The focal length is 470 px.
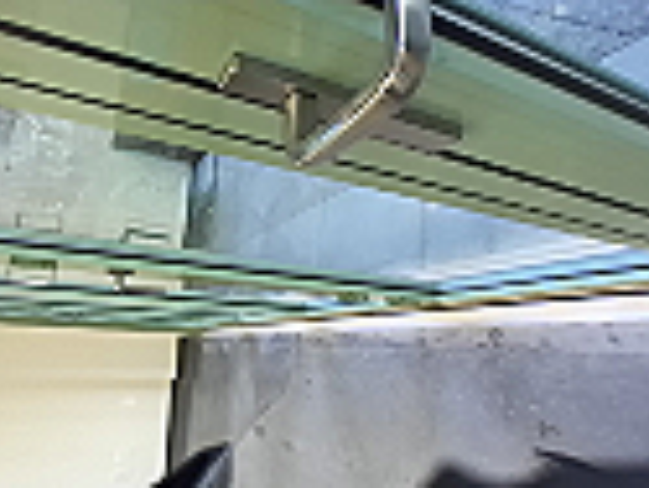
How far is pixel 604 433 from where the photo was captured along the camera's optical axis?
1.108 metres

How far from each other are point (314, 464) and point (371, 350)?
27.90 inches

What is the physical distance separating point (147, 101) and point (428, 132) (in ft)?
0.678

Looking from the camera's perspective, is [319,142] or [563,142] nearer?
[319,142]

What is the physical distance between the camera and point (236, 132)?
382mm

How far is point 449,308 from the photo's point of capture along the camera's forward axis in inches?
62.53

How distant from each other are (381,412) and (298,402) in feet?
2.355

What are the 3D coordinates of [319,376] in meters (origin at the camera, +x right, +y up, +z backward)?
(-0.026, -0.649, -2.292)

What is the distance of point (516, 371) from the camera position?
133.5 cm

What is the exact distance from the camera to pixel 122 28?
26.8 centimetres

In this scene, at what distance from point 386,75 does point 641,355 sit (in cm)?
113.3

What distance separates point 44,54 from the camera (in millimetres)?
288

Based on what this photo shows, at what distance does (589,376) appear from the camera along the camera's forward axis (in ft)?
3.793

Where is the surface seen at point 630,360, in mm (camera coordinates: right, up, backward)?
(696, -267, -1079)

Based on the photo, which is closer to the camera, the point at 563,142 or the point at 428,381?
the point at 563,142

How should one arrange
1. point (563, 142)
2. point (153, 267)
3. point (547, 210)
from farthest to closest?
point (153, 267)
point (547, 210)
point (563, 142)

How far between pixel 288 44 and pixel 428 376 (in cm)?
152.8

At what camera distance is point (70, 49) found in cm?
28.5

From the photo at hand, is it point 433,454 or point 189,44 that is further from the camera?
point 433,454

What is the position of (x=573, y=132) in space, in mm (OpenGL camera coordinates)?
(204, 92, -388)

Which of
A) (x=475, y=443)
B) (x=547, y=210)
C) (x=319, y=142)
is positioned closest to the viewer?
(x=319, y=142)

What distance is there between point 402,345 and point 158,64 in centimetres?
161.6

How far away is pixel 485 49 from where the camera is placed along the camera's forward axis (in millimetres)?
304
